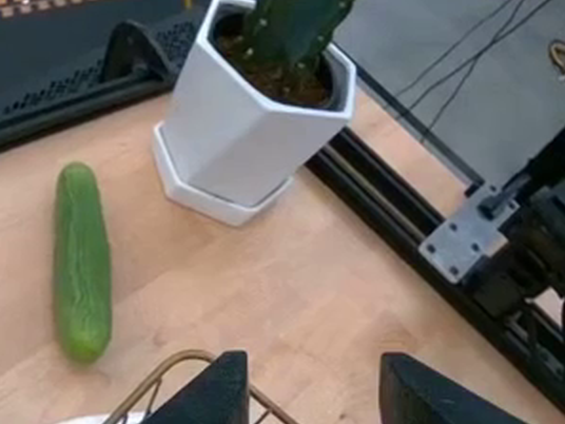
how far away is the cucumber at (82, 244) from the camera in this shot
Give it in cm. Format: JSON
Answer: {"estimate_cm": 43.3}
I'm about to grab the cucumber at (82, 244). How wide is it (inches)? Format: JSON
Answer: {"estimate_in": 1.5}
